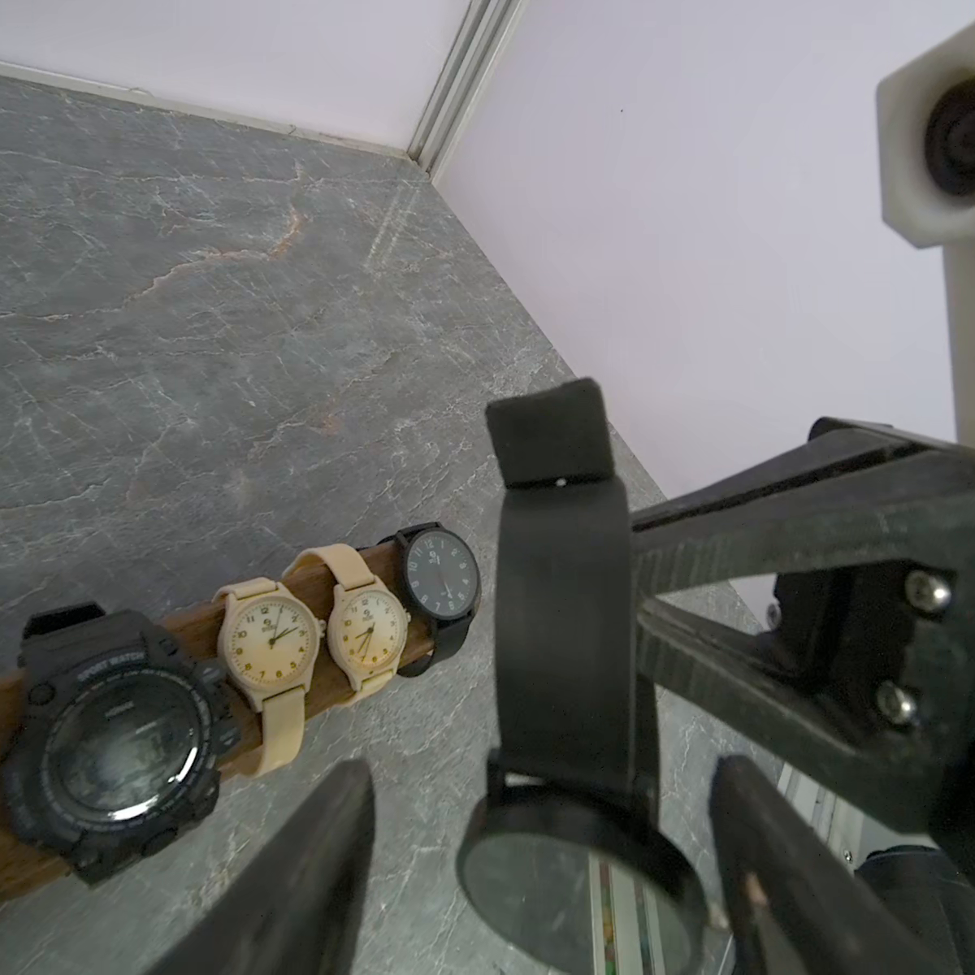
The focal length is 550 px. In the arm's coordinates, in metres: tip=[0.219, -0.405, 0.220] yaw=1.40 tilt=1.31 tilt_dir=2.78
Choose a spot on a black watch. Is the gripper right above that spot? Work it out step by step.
Black watch: pixel (577, 870)
Where the gripper would land: (533, 790)
Gap right in the picture ≈ -0.001 m
Gap up in the picture ≈ -0.013 m
Picture right, in the arm's axes = (cos(yaw), sin(yaw)) = (cos(1.40), sin(1.40)) = (0.170, 0.985)
Picture up, in the arm's axes = (-sin(yaw), cos(yaw)) = (-0.985, 0.170)
Move = gap right * picture right + gap up * picture up = -0.001 * (0.170, 0.985) + (-0.013) * (-0.985, 0.170) = (0.013, -0.003) m
Target = tip + move = (0.219, -0.405) + (0.013, -0.003) = (0.232, -0.408) m
Length of the move = sqrt(0.013^2 + (-0.003)^2) = 0.013 m
Lined up (within 0.02 m)? 0.013 < 0.02, so yes
